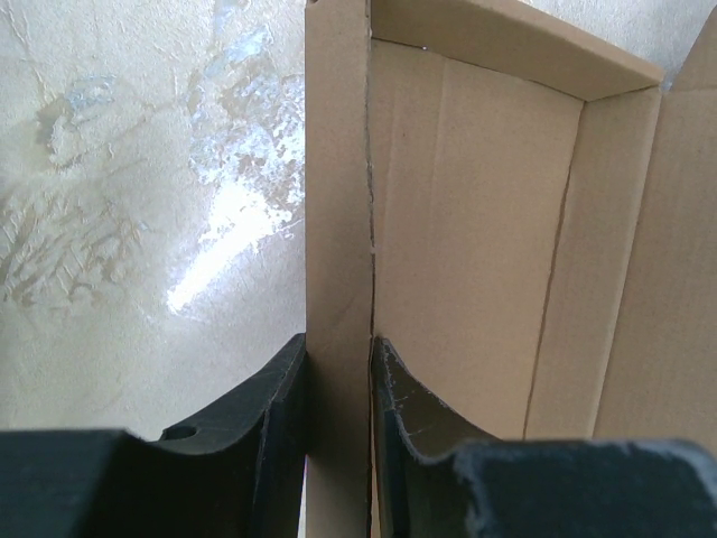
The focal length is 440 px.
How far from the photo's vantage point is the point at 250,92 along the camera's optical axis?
0.183m

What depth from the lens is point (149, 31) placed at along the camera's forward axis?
178mm

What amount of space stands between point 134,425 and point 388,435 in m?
0.192

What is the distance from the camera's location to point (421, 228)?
159 millimetres

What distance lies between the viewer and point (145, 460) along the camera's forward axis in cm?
4.0

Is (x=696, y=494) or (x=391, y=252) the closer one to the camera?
(x=696, y=494)

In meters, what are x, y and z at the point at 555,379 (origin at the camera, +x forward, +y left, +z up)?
(0.201, -0.088, -0.049)

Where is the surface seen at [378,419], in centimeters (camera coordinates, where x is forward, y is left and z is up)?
(10.0, -0.3, -3.4)

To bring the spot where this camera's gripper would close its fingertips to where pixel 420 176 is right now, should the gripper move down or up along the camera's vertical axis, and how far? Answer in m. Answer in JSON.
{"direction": "up", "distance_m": 0.058}

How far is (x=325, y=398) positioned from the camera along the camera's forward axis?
0.112 meters

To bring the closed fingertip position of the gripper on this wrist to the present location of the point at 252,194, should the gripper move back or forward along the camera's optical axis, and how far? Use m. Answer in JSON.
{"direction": "forward", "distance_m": 0.044}

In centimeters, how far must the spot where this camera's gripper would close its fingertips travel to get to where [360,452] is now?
4.5

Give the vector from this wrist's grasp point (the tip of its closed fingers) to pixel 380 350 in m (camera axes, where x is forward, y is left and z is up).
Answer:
(-0.023, -0.012, 0.002)

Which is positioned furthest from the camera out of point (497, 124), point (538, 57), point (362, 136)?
point (497, 124)

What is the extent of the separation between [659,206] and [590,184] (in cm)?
2.7

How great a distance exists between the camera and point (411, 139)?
14.7cm

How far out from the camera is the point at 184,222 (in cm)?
19.5

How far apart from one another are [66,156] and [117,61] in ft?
0.154

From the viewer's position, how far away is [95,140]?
0.188 m

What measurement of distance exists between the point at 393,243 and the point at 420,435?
9.1 cm

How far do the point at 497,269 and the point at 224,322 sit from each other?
0.126m

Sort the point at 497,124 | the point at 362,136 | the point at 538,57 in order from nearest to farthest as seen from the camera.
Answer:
the point at 362,136, the point at 538,57, the point at 497,124

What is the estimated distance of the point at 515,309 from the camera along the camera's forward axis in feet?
0.634

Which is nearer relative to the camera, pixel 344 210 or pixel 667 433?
pixel 344 210

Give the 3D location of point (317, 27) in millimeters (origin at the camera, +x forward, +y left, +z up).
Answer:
(103, 11, 58)

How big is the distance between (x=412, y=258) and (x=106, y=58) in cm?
15.3

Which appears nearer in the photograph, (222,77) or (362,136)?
(362,136)
